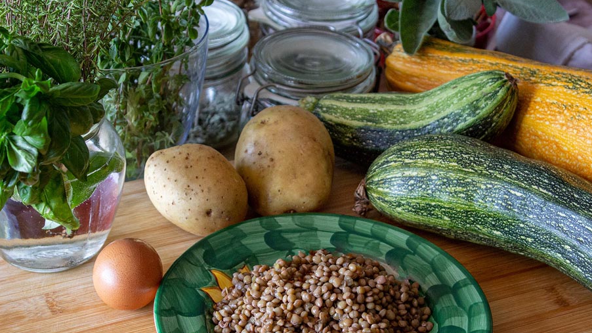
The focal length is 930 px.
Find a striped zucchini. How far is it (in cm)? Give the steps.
Location: (415, 113)
Endpoints: (326, 127), (516, 99)
Size in the image = √((516 − 326)² + (127 − 99)²) = 192 px
Actual size ≈ 15.5 cm
Distance from the camera = focal length × actual size ÷ size in the image = 930 × 15.5 ÷ 192 = 75.1 cm
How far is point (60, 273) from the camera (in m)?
0.676
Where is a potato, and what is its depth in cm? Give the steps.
Location: (285, 160)
Endpoints: (277, 106), (293, 211)
Size in the image = √((293 − 277)² + (211 − 106)²) = 106 px
Actual size ≈ 8.1 cm
Distance from the camera = focal length × actual size ÷ size in the image = 930 × 8.1 ÷ 106 = 71.1 cm
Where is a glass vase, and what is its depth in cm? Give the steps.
Location: (157, 103)
Endpoints: (126, 178), (207, 20)
Size in the image = √((207 − 126)² + (178 − 20)²) = 178 px
Actual size ≈ 13.8 cm
Distance from the camera = focal length × actual size ÷ size in the image = 930 × 13.8 ÷ 178 = 72.1 cm
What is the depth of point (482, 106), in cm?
72.0
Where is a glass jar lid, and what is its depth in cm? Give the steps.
Location: (311, 60)
Endpoints: (252, 58), (372, 61)
Size in the image = √((372 − 252)² + (61 − 58)²) = 120 px
Actual size ≈ 10.3 cm
Distance from the camera = focal length × actual size ÷ size in the image = 930 × 10.3 ÷ 120 = 79.8 cm
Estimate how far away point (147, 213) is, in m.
0.733
